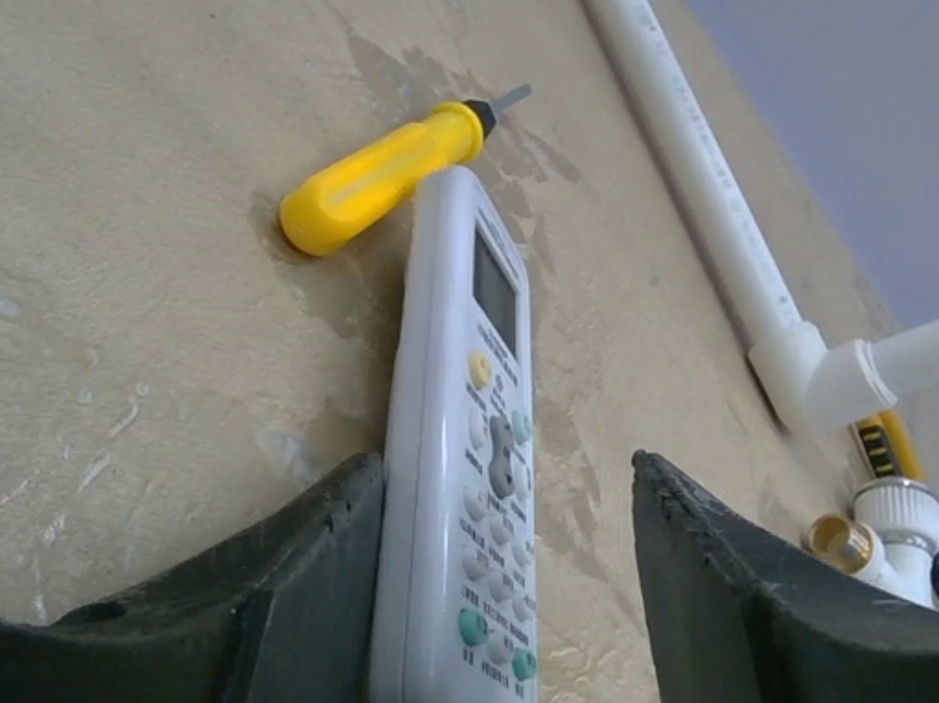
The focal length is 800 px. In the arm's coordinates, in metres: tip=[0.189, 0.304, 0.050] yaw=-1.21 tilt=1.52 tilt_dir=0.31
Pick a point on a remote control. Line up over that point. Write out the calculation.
Remote control: pixel (453, 639)
Spot straight below the gripper: (477, 489)
Offset right in the image ~ -0.004 m
Offset up in the image ~ -0.028 m
Image right, in the arm's axes = (cos(yaw), sin(yaw)) = (cos(-1.21), sin(-1.21)) = (0.353, -0.936)
Image up, in the arm's axes = (-sin(yaw), cos(yaw)) = (0.936, 0.353)
Move = offset right * image right + offset up * image up = -0.004 * (0.353, -0.936) + (-0.028) * (0.936, 0.353) = (-0.028, -0.006) m
Target = tip + move = (0.189, 0.304) + (-0.028, -0.006) = (0.161, 0.298) m
Length of the move = sqrt((-0.028)**2 + (-0.006)**2) = 0.029 m
Lined up to begin with (within 0.02 m)? 0.029 >= 0.02, so no
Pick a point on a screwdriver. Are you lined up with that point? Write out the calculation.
Screwdriver: pixel (350, 194)
Spot straight below the gripper: (477, 489)
Offset right in the image ~ -0.033 m
Offset up in the image ~ 0.067 m
Image right, in the arm's axes = (cos(yaw), sin(yaw)) = (cos(-1.21), sin(-1.21)) = (0.353, -0.936)
Image up, in the arm's axes = (-sin(yaw), cos(yaw)) = (0.936, 0.353)
Move = offset right * image right + offset up * image up = -0.033 * (0.353, -0.936) + 0.067 * (0.936, 0.353) = (0.051, 0.055) m
Target = tip + move = (0.189, 0.304) + (0.051, 0.055) = (0.240, 0.359) m
Length of the move = sqrt(0.051**2 + 0.055**2) = 0.075 m
Lined up (within 0.02 m)? 0.075 >= 0.02, so no
